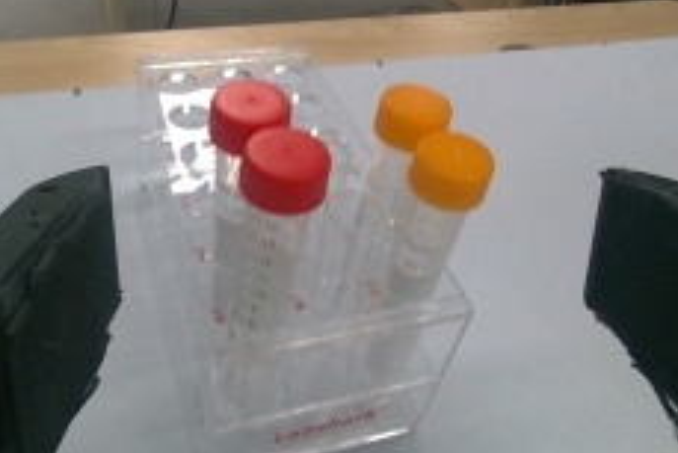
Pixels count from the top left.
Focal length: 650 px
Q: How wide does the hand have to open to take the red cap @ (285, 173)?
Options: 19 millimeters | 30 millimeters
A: 19 millimeters
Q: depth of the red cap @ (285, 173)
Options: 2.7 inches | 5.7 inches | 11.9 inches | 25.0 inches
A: 5.7 inches
